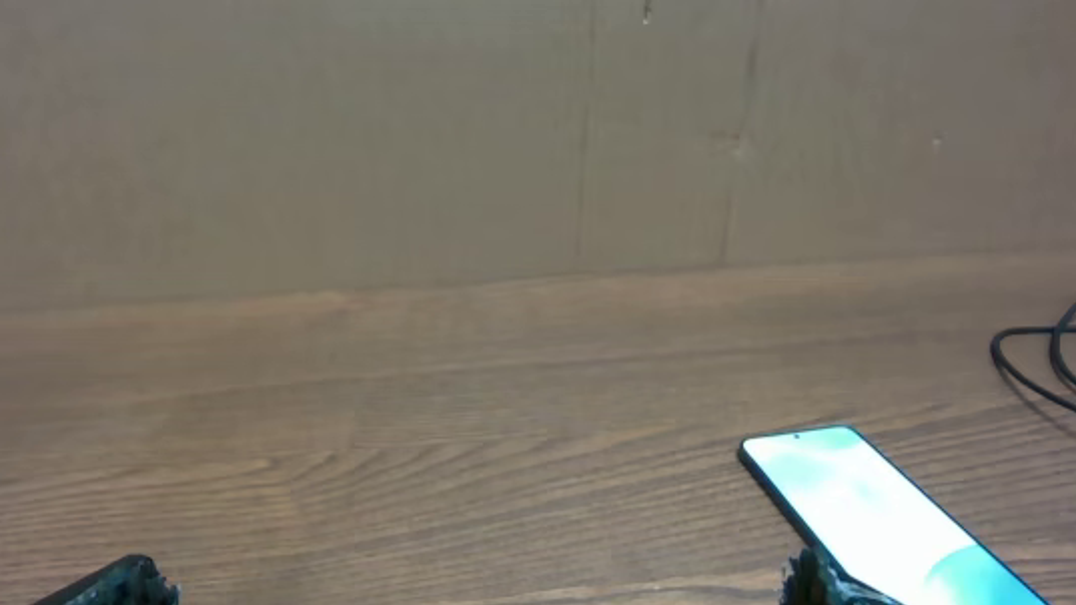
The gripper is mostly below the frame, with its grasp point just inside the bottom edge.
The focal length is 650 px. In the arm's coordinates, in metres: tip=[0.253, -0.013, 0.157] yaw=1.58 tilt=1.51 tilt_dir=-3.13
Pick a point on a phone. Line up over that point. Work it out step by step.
Phone: pixel (854, 503)
Going straight down, the gripper lands: below the image
Error right in the image ≈ 0.192 m
Error up in the image ≈ 0.192 m
Image right, in the arm's axes = (cos(yaw), sin(yaw)) = (cos(1.58), sin(1.58)) = (-0.009, 1.000)
Image up, in the arm's axes = (-sin(yaw), cos(yaw)) = (-1.000, -0.009)
Move = error right * image right + error up * image up = 0.192 * (-0.009, 1.000) + 0.192 * (-1.000, -0.009) = (-0.194, 0.190) m
New position = tip + move = (0.253, -0.013) + (-0.194, 0.190) = (0.059, 0.177) m
Length of the move = sqrt((-0.194)^2 + 0.190^2) = 0.272 m
Lined up before moving (within 0.02 m)? 0.272 >= 0.02, so no
